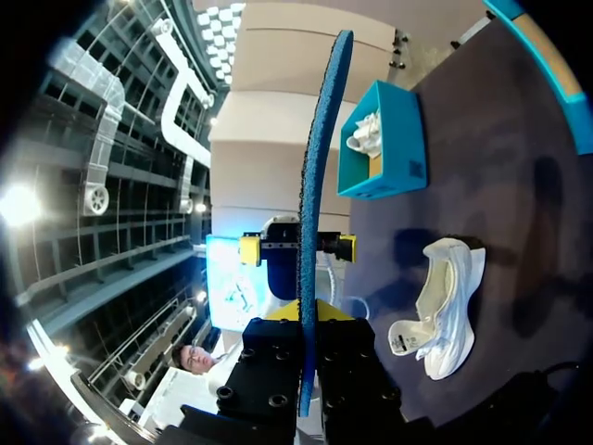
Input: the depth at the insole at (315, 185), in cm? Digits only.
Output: 7.5
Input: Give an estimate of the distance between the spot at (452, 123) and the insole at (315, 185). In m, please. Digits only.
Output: 0.463
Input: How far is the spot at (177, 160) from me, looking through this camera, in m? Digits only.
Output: 4.917
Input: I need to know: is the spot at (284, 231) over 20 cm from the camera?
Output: yep
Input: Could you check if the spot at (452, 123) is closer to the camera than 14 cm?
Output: nope
